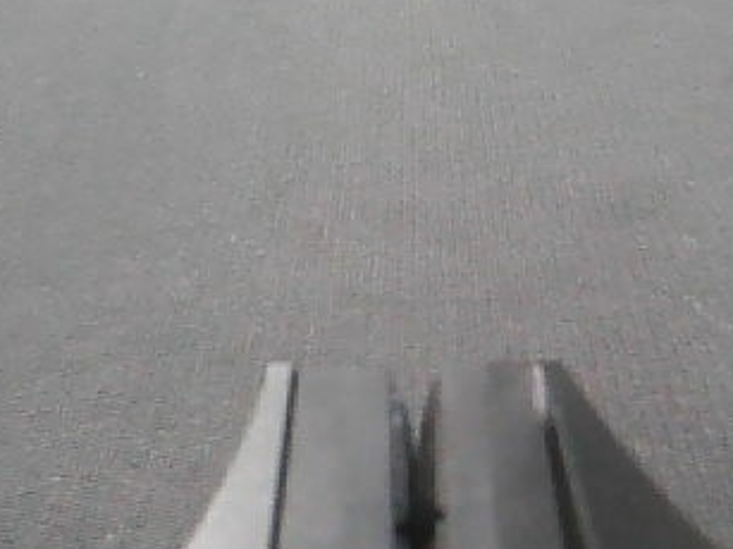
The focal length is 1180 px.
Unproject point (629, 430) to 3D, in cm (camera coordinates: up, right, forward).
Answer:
(-4.2, 7.1, 32.5)

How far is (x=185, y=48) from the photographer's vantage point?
0.62 m

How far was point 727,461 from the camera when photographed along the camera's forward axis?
0.31m

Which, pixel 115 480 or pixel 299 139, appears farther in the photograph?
pixel 299 139

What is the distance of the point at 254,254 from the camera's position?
428 mm

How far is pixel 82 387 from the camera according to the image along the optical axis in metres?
0.37

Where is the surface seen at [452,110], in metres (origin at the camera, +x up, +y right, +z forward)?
(0.072, 0.038, 0.513)

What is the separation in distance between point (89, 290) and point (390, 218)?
0.361ft

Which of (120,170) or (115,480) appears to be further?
(120,170)

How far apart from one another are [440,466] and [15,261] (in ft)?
1.22

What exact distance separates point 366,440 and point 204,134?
1.425 feet

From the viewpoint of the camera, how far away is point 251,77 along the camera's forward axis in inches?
22.55

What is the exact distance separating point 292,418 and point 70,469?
0.25m

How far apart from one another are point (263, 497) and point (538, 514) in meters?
0.02

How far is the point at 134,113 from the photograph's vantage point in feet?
1.81

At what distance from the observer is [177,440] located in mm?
343

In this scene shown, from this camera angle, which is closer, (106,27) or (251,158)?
(251,158)

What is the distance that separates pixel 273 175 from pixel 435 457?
0.39 meters

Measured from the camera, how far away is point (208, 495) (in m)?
0.32

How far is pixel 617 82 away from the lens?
1.707 feet

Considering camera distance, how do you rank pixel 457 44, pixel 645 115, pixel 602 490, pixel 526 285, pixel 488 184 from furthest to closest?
pixel 457 44
pixel 645 115
pixel 488 184
pixel 526 285
pixel 602 490

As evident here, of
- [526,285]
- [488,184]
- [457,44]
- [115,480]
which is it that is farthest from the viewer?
[457,44]

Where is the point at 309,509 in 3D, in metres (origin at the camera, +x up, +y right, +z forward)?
(-0.018, -0.004, 0.094)
